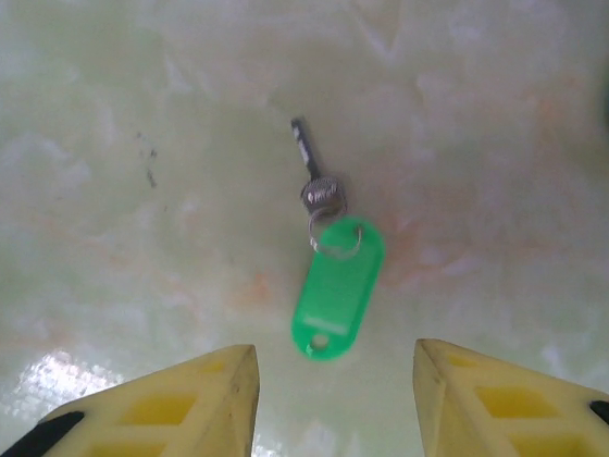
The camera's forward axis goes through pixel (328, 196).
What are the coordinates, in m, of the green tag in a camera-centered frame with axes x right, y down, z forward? (0.004, 0.028, 0.138)
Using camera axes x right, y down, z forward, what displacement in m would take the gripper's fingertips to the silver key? (-0.003, -0.036, 0.047)
